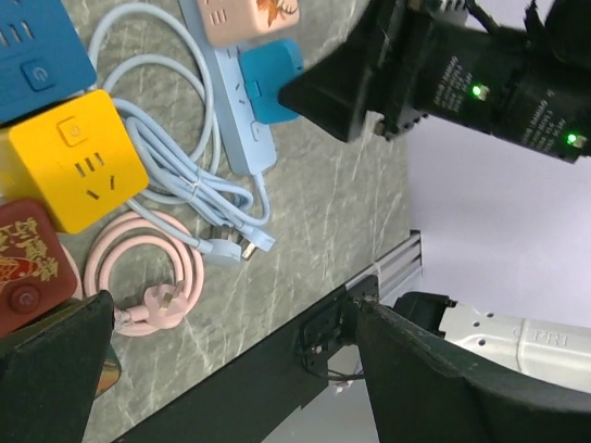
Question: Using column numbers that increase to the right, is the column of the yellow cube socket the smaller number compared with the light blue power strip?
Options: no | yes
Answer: yes

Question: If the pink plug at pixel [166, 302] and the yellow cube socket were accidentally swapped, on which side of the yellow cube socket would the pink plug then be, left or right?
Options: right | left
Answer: left

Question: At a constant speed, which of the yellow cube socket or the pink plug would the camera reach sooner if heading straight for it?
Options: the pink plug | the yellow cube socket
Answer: the yellow cube socket

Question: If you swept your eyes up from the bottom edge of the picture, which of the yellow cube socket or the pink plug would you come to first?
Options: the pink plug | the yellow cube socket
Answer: the pink plug

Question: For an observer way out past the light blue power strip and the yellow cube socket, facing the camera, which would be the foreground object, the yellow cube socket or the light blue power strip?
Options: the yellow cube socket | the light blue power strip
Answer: the light blue power strip

